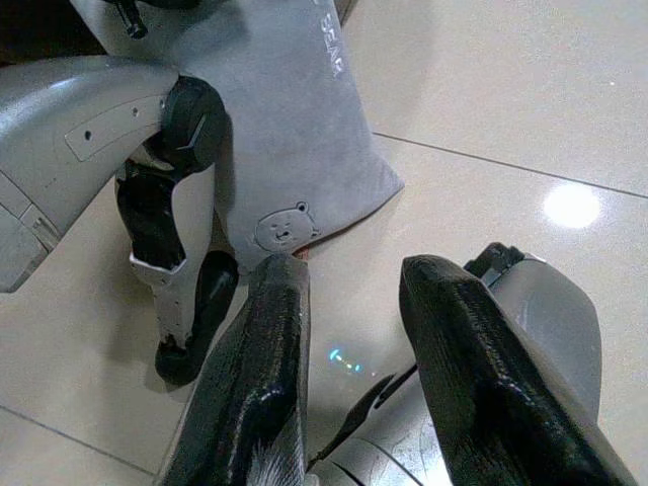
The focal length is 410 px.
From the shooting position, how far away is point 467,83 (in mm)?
654

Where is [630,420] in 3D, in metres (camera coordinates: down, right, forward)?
(0.209, 0.358, 0.475)

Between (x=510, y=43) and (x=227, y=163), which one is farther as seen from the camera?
(x=510, y=43)

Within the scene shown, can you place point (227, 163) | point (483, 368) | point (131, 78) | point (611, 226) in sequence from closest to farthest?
point (483, 368), point (131, 78), point (227, 163), point (611, 226)

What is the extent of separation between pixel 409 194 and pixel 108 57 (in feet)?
1.39

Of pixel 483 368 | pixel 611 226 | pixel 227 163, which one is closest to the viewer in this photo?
pixel 483 368

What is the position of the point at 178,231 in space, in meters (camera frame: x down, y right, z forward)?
(-0.009, -0.145, 0.413)

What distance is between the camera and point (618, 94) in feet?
2.04

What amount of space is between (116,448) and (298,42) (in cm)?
58.5

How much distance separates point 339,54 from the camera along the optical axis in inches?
16.52

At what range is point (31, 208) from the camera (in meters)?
0.24

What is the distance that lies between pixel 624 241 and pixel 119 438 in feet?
2.48

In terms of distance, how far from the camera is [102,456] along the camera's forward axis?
0.58m

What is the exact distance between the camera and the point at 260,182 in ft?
1.52

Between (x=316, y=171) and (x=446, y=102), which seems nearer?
(x=316, y=171)

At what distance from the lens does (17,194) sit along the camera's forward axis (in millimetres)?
231

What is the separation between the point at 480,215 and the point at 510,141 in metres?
0.13

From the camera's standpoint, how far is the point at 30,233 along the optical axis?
24.3cm

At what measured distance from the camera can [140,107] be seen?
308 mm

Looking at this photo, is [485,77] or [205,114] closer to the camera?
[205,114]

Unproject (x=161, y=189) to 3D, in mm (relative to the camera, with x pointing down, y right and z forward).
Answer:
(-47, -149, 380)

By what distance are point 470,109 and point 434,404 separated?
645 mm

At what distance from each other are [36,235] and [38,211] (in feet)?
0.05
